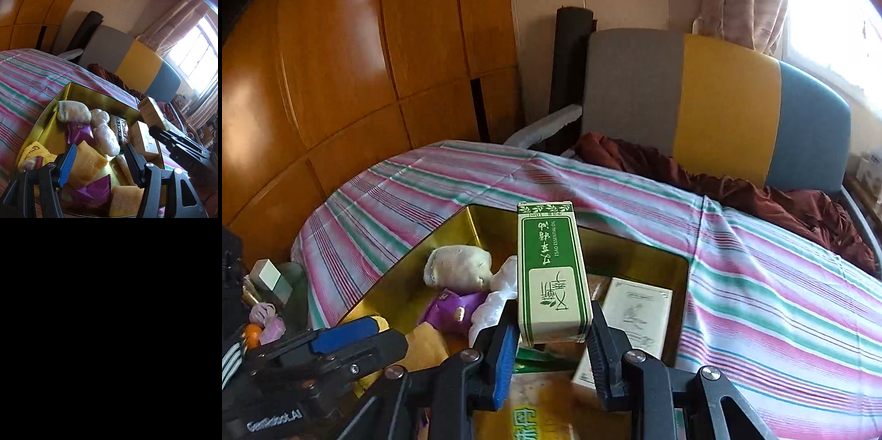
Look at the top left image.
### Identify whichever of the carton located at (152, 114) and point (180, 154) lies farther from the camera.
It would be the carton located at (152, 114).

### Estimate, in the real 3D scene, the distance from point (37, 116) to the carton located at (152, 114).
Approximately 0.240 m.

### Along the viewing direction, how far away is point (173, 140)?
Around 0.119 m.

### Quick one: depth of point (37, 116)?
I'd say 0.192 m.

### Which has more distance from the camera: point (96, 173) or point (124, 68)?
point (124, 68)

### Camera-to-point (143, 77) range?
About 0.982 m.

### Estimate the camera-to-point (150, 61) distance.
Around 0.921 m.

